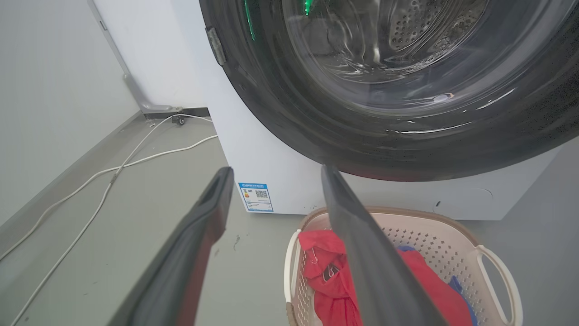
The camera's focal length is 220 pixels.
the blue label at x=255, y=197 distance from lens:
21 in
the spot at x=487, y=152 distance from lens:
12 in
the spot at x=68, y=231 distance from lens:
26 in
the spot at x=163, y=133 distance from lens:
41 in
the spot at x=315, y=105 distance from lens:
13 in
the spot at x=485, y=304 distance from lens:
12 in
